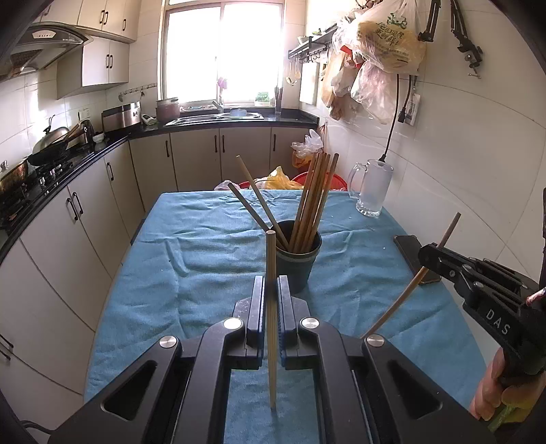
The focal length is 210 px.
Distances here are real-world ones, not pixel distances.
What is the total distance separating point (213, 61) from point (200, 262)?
198.8 centimetres

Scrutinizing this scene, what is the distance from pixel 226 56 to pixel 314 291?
2.089 metres

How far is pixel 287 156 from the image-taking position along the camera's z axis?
4.958ft

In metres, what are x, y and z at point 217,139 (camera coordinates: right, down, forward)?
(-0.384, -0.623, 1.360)

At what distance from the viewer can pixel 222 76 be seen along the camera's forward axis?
1.371 meters

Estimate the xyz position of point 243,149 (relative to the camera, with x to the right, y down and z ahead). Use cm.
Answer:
(-20.5, -56.3, 143.8)

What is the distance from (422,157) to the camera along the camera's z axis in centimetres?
52.2

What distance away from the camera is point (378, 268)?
0.400 metres

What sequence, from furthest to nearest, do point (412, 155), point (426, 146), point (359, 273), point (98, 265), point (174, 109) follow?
point (174, 109)
point (98, 265)
point (412, 155)
point (426, 146)
point (359, 273)

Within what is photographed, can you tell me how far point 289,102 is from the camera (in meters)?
1.674

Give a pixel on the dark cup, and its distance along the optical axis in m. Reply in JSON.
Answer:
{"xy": [299, 263], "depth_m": 0.295}

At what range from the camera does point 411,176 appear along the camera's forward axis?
1.938 ft

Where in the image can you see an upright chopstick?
[271,260]

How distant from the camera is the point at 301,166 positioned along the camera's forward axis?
1363 millimetres

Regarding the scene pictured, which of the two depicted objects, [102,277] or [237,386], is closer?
[237,386]

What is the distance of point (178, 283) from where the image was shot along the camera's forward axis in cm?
34.0

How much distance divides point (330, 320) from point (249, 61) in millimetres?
2106

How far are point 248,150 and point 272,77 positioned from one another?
908mm

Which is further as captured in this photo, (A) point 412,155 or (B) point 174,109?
(B) point 174,109

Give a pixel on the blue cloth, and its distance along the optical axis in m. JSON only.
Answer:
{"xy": [205, 246], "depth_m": 0.423}
